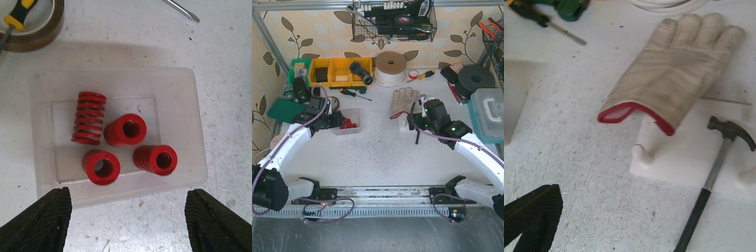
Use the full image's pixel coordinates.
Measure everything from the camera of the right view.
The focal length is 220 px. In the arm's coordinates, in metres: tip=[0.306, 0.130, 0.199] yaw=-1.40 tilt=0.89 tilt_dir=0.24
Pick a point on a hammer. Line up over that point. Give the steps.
Hammer: pixel (731, 131)
Going straight down, the gripper lands at: (672, 205)
Gap right in the picture: about 0.076 m
Gap up in the picture: about 0.083 m
Picture right, in the arm's axes = (cos(yaw), sin(yaw)) = (cos(-1.40), sin(-1.40)) = (0.170, -0.985)
Picture up, in the arm's axes = (-sin(yaw), cos(yaw)) = (0.985, 0.170)
Move = gap right * picture right + gap up * picture up = 0.076 * (0.170, -0.985) + 0.083 * (0.985, 0.170) = (0.095, -0.061) m
Goal = tip + move = (0.306, 0.130) + (0.095, -0.061) = (0.401, 0.069) m
Length of the move = sqrt(0.095^2 + (-0.061)^2) = 0.113 m
Lined up to begin with (within 0.02 m)? 0.113 >= 0.02, so no
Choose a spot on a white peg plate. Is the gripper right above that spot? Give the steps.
White peg plate: pixel (673, 158)
Going straight down, the gripper lands at: (672, 205)
Gap right in the picture: about 0.004 m
Gap up in the picture: about 0.056 m
Picture right, in the arm's axes = (cos(yaw), sin(yaw)) = (cos(-1.40), sin(-1.40)) = (0.170, -0.985)
Picture up, in the arm's axes = (-sin(yaw), cos(yaw)) = (0.985, 0.170)
Move = gap right * picture right + gap up * picture up = 0.004 * (0.170, -0.985) + 0.056 * (0.985, 0.170) = (0.056, 0.006) m
Goal = tip + move = (0.306, 0.130) + (0.056, 0.006) = (0.362, 0.136) m
Length of the move = sqrt(0.056^2 + 0.006^2) = 0.056 m
Lined up (within 0.02 m)? 0.056 >= 0.02, so no
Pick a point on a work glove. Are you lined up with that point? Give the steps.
Work glove: pixel (673, 69)
Going straight down, the gripper lands at: (672, 205)
Gap right in the picture: about 0.009 m
Gap up in the picture: about 0.147 m
Picture right, in the arm's axes = (cos(yaw), sin(yaw)) = (cos(-1.40), sin(-1.40)) = (0.170, -0.985)
Picture up, in the arm's axes = (-sin(yaw), cos(yaw)) = (0.985, 0.170)
Move = gap right * picture right + gap up * picture up = 0.009 * (0.170, -0.985) + 0.147 * (0.985, 0.170) = (0.146, 0.016) m
Goal = tip + move = (0.306, 0.130) + (0.146, 0.016) = (0.452, 0.146) m
Length of the move = sqrt(0.146^2 + 0.016^2) = 0.147 m
Lined up (within 0.02 m)? 0.147 >= 0.02, so no
